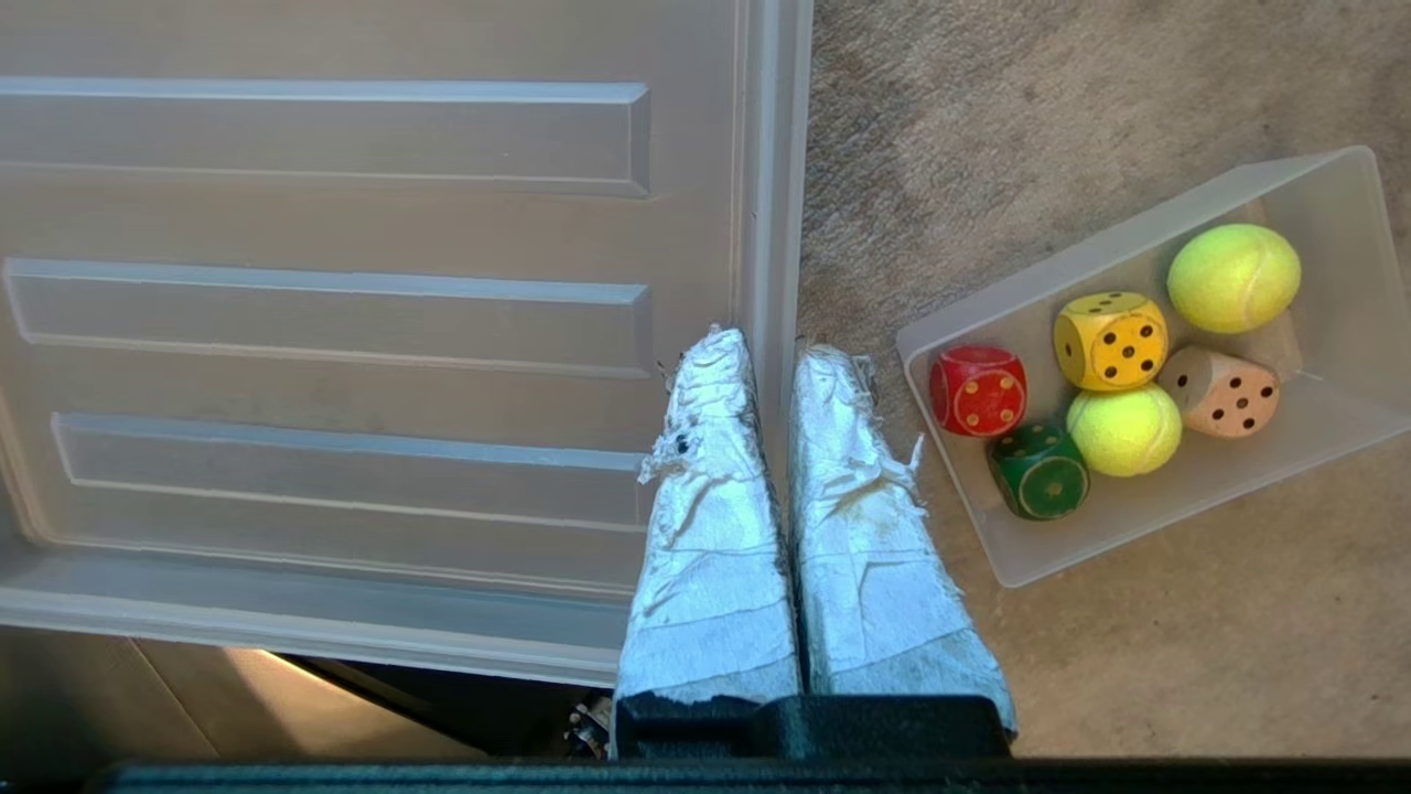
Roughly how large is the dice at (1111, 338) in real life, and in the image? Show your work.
True size ≈ 6.2 cm
Opposite edges: (1111, 291), (1111, 390)
Apparent size = 390 - 291 = 99 px
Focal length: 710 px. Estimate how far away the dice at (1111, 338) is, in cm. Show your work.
Depth = focal length × true size / apparent size = 710 × 6.2 / 99 = 44.5 cm
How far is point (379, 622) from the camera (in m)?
0.277
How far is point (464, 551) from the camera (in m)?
0.283
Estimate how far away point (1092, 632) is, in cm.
54.6
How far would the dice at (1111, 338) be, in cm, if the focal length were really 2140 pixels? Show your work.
Depth = focal length × true size / apparent size = 2140 × 6.2 / 99 = 134.0 cm
